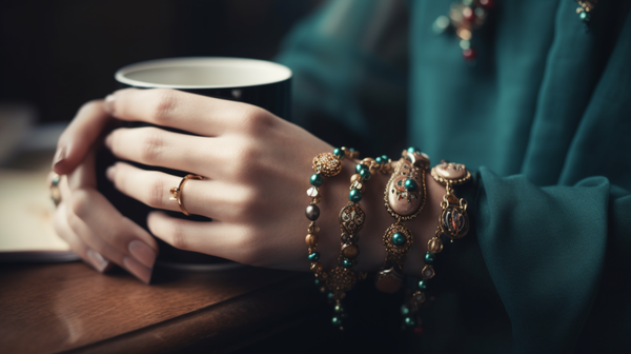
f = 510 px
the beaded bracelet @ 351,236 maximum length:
3.2 inches
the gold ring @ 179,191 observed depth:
9.4 inches
